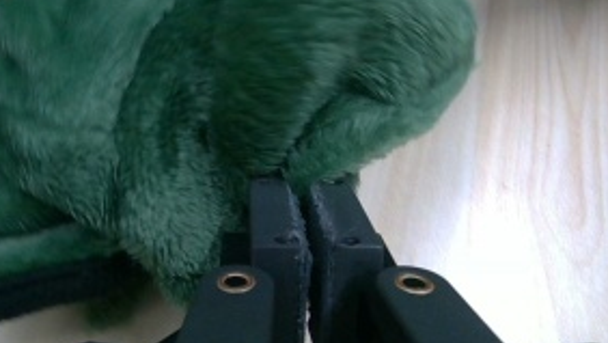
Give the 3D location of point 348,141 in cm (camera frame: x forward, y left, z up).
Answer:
(9.7, -0.9, 0.6)

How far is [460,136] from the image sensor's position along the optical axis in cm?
18.7

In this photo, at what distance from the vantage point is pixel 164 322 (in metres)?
0.13

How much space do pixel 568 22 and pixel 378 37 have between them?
0.617 ft

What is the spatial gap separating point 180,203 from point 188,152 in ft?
0.04

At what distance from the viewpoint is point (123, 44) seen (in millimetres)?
91

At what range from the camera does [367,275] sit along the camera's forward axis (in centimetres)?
7.9

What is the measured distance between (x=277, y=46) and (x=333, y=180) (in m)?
0.03

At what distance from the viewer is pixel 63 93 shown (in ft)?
0.32

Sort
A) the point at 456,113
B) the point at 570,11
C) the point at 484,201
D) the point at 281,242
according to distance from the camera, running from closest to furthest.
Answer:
the point at 281,242
the point at 484,201
the point at 456,113
the point at 570,11

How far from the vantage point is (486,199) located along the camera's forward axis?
172 millimetres

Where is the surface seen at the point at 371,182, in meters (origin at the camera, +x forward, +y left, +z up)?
(0.170, -0.024, -0.004)

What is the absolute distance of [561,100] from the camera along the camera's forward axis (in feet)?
0.68

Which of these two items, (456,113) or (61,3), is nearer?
(61,3)

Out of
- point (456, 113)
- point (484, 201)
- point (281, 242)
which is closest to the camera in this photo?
point (281, 242)

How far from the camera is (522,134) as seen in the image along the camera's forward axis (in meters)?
0.19

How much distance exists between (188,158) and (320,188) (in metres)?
0.03

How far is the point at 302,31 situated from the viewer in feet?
0.32

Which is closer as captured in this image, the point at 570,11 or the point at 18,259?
the point at 18,259

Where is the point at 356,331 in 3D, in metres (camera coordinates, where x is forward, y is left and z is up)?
(0.080, -0.009, -0.027)

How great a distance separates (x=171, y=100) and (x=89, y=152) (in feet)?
0.06

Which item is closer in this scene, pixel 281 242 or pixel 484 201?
pixel 281 242
